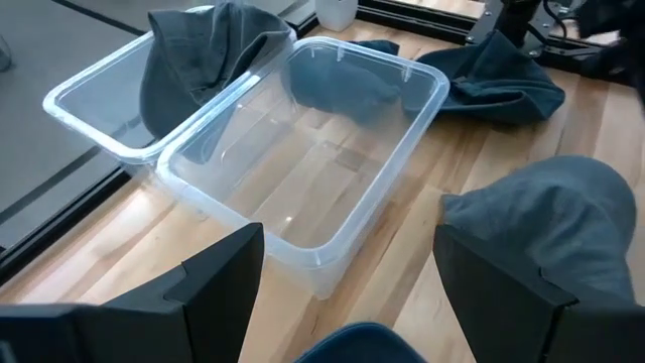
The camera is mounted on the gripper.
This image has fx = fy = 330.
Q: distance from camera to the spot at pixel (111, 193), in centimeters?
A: Approximately 45.5 cm.
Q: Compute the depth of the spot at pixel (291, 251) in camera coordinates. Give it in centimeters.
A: About 23.1 cm.
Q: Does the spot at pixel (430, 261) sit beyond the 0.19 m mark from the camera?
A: Yes
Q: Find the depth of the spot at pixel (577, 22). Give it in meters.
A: I'd say 0.361 m.
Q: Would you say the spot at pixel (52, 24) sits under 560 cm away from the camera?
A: Yes
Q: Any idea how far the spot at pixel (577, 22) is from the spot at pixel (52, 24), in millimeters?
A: The distance is about 3493 mm.
